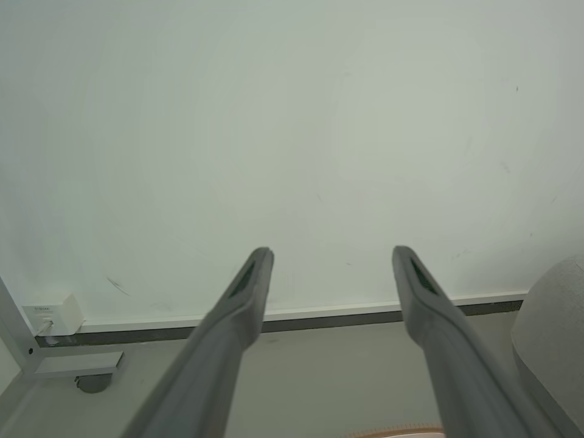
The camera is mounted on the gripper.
<question>Which one is less deep in the scene, point (465, 221) or point (237, 51)?</question>
<answer>Point (237, 51), it seems.</answer>
<question>Could you estimate how far point (334, 109) is from the camera, in inches?</question>
<answer>Somewhere near 22.6in.</answer>
<question>Which of these is closer to the viewer: point (321, 241) or point (201, 351)?</question>
<answer>It looks like point (201, 351) is nearer.</answer>
<question>what depth is point (480, 58) at
In inches, please.</question>
<answer>It's about 21.1in away.</answer>
<question>How far is point (12, 117) from where the picture was taken, in inches?</question>
<answer>Depth: 22.6in.</answer>
<question>Calculate the distance from point (480, 58) to point (321, 241). In inches, please.</question>
<answer>Approximately 19.2in.</answer>
<question>Please compute the straight-line distance between point (237, 51) and point (201, 351). In inches, please.</question>
<answer>About 22.5in apart.</answer>
